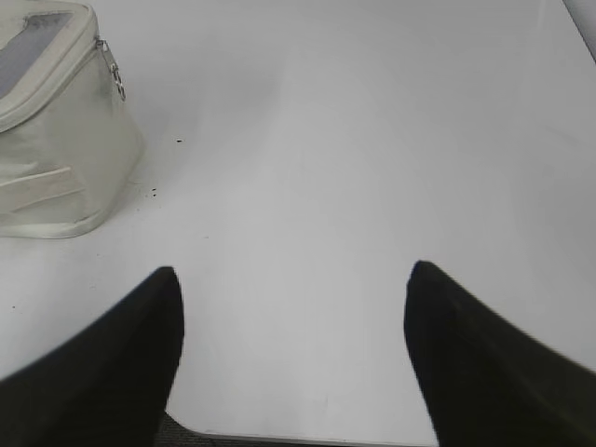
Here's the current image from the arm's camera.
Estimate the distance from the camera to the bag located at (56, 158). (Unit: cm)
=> 32.0
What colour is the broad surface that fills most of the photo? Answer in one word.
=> White
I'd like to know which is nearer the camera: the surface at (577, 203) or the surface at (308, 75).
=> surface at (577, 203)
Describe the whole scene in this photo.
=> A pale surface fills most of the view and is largely empty apart from a few tiny dark specks. At the upper left, partly cut off by the edge, is an off-white fabric item with a grey panel on top and a zipper pull hanging from it. Two dark, blurry gripper fingers reach in from the bottom corners.
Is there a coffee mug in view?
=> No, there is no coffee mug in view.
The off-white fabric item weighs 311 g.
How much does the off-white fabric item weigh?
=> The off-white fabric item weighs 311 g.
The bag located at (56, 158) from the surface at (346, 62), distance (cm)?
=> 32.6
